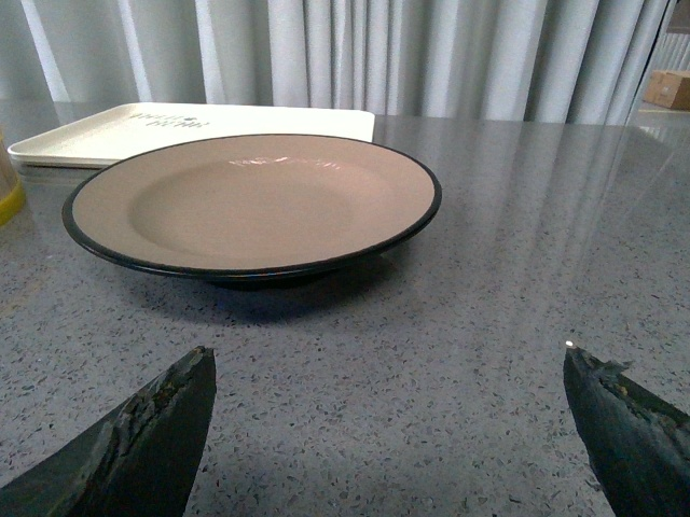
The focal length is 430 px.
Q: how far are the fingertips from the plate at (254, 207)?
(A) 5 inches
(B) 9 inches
(B) 9 inches
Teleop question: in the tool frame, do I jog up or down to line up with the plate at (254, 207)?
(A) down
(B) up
(A) down
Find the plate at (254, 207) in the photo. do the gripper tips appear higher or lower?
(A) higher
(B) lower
(B) lower
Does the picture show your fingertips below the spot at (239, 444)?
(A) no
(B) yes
(A) no
